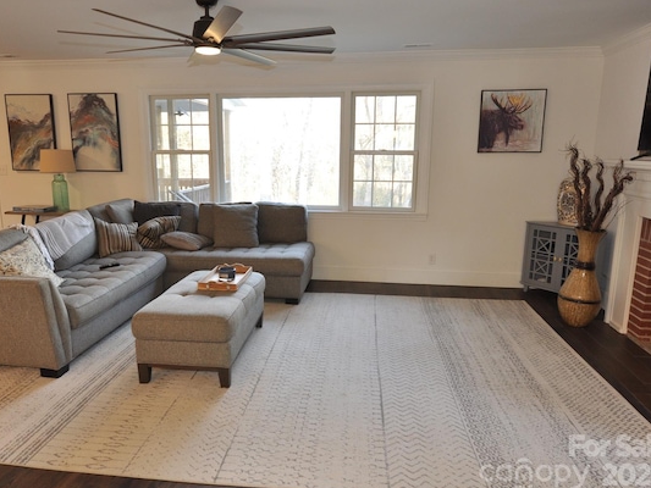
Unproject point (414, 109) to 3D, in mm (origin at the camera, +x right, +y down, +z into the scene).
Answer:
(954, -1454, 5033)

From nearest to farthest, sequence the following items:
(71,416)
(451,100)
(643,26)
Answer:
(71,416) → (643,26) → (451,100)

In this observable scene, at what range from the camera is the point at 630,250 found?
12.9ft

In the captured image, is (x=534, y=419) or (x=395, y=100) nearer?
(x=534, y=419)

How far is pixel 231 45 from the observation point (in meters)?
2.94

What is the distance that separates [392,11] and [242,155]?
2.57 meters

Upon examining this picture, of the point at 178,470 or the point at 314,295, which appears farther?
the point at 314,295

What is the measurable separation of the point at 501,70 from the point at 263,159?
8.85 feet

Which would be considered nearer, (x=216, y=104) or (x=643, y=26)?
(x=643, y=26)

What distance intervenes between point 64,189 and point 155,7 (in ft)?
9.75

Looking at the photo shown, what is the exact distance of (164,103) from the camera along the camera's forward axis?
532 cm

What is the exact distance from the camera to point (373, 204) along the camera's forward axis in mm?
5253

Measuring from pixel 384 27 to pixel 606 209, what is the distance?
2.30 meters

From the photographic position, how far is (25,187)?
558 cm

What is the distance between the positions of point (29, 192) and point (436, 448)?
5585mm

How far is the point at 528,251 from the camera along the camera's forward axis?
16.1ft

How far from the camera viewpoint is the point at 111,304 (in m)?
3.41

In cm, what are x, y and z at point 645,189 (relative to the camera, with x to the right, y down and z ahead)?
(248, -42, 372)

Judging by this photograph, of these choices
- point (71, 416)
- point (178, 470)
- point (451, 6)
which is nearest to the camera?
point (178, 470)

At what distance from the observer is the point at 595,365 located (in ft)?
11.0

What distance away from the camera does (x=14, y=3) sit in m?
3.08

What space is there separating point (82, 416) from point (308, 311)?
2.14 m

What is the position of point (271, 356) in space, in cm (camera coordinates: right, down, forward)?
(-40, 83, 335)
